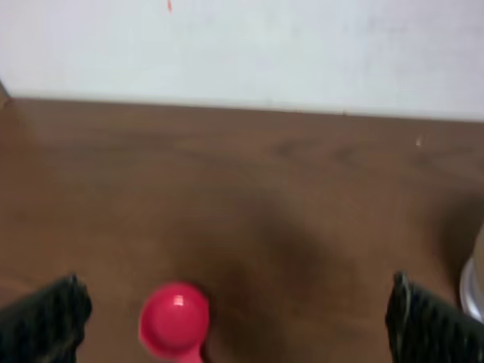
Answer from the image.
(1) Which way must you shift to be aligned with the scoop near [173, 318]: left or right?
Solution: left
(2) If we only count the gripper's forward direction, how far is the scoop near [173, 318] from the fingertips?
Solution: 158 mm
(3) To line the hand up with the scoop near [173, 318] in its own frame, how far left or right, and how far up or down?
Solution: left: 65 mm and down: 189 mm
